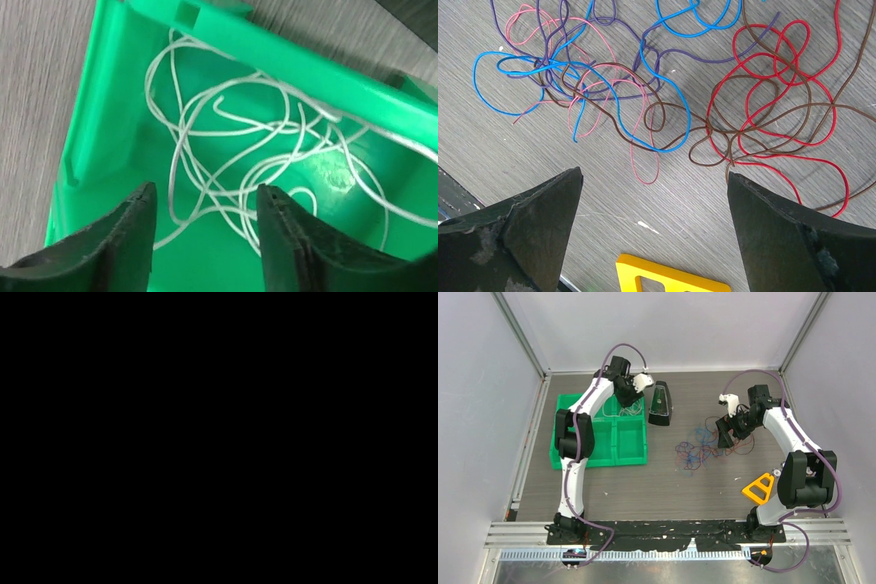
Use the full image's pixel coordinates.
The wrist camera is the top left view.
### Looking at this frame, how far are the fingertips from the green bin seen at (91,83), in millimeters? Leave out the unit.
73

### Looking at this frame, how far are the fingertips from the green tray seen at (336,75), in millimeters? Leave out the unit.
69

